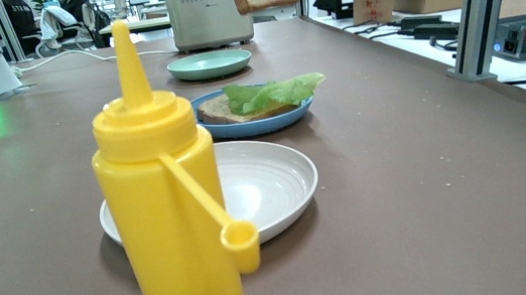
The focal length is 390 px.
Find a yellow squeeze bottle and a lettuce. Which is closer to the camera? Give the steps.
Yellow squeeze bottle: at (188, 251), depth ≈ 15.5 cm
Lettuce: at (247, 100), depth ≈ 53.8 cm
Comparison: 15.5 < 53.8
Closer: yellow squeeze bottle
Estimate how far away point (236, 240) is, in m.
0.098
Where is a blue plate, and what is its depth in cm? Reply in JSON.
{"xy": [251, 128], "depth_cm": 49.8}
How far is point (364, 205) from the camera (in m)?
0.344
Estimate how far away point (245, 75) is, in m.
0.835
